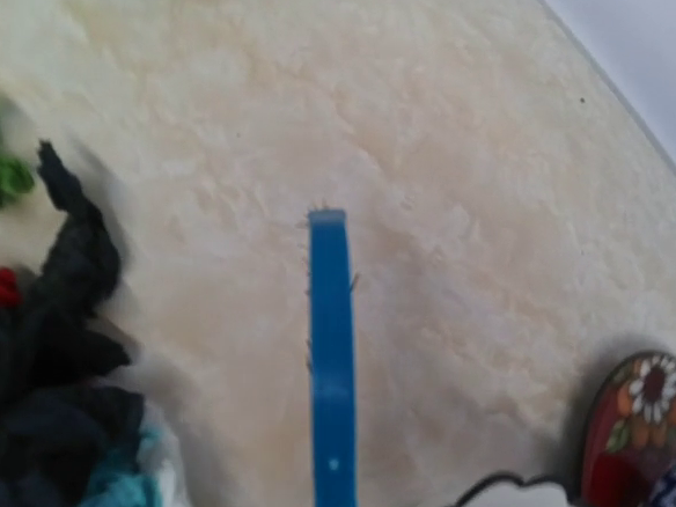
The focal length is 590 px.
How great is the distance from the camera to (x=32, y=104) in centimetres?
21.5

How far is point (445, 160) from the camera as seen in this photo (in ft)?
1.01

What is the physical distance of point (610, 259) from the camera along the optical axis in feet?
1.17

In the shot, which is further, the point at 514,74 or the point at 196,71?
the point at 514,74

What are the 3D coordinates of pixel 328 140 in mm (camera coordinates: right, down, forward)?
(-5, -53, 276)

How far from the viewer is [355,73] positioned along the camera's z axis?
0.30 m

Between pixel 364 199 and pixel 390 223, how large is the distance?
0.02 m

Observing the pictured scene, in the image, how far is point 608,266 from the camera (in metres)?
0.35

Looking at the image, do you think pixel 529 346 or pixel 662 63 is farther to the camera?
pixel 662 63

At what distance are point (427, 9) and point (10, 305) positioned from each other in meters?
0.28

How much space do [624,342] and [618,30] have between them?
0.23 meters

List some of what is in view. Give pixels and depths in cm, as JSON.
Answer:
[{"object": "blue brush", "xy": [332, 362], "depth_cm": 11.0}, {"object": "scraps", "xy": [31, 362], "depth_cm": 16.0}, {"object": "patterned bowl", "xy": [644, 432], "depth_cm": 31.9}]

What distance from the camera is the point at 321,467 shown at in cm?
10.6

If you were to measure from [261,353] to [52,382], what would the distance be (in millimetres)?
84

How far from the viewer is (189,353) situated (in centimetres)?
21.8

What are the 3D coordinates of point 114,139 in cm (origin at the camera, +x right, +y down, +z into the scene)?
(-9.0, -4.6, 22.8)

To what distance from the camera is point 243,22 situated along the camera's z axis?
10.77 inches

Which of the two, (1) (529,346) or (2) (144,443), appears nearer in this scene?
(2) (144,443)
